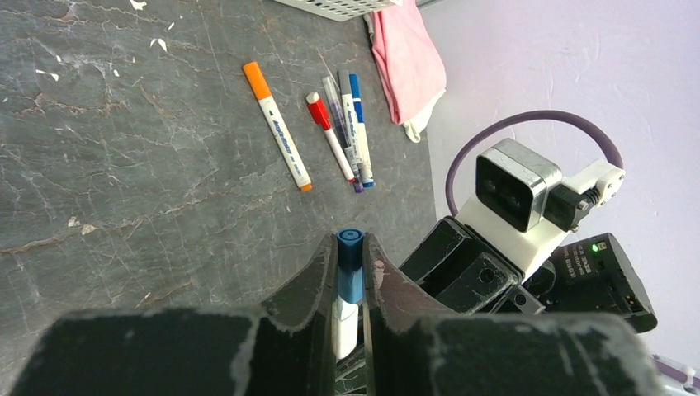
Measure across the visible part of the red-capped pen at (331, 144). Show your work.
Real size ≈ 10.7 cm
Endpoints: (310, 93), (347, 180)
Size in the image = √((347 − 310)² + (180 − 93)²) = 95 px
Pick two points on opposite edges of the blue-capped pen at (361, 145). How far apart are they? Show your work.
Real size ≈ 14.4 cm
Endpoints: (351, 73), (368, 187)
Size in the image = √((368 − 351)² + (187 − 73)²) = 115 px
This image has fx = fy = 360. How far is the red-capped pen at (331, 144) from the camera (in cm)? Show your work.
Depth = focal length × real size / size in the image = 360 × 10.7 / 95 = 40.5 cm
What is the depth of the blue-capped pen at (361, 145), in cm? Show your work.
Depth = focal length × real size / size in the image = 360 × 14.4 / 115 = 45.1 cm
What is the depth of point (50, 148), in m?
0.173
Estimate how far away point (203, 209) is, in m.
0.245
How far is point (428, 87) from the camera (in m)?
0.647
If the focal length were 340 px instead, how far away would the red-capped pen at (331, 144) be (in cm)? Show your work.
Depth = focal length × real size / size in the image = 340 × 10.7 / 95 = 38.3 cm
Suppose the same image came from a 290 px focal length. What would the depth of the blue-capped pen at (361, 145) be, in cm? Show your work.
Depth = focal length × real size / size in the image = 290 × 14.4 / 115 = 36.3 cm
